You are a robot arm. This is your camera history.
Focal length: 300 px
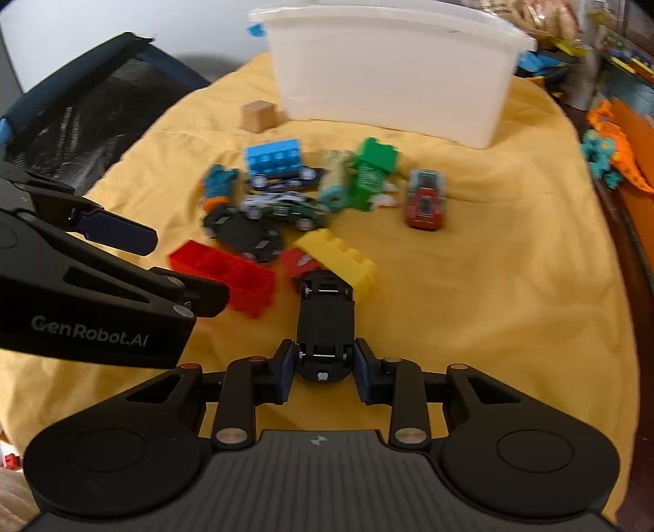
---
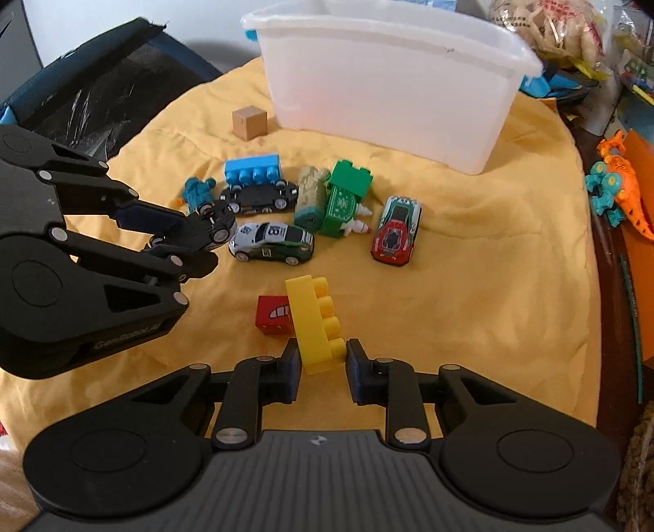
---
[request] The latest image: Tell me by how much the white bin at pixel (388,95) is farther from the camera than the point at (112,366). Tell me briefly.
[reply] Approximately 62 mm.
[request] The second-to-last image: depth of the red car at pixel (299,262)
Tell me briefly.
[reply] Depth: 177 mm.
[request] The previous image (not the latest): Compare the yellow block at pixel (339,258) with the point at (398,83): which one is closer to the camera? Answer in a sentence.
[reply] That would be the yellow block at pixel (339,258).
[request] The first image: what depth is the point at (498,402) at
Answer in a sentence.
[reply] The point at (498,402) sits about 69 mm away.
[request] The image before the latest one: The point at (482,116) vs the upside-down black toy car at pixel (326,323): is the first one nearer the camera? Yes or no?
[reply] No.
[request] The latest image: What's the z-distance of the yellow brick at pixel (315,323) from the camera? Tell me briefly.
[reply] About 134 mm from the camera.
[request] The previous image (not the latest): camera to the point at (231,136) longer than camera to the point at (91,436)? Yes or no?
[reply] Yes.
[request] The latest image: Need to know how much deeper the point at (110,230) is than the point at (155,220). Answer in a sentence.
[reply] My estimate is 78 mm.
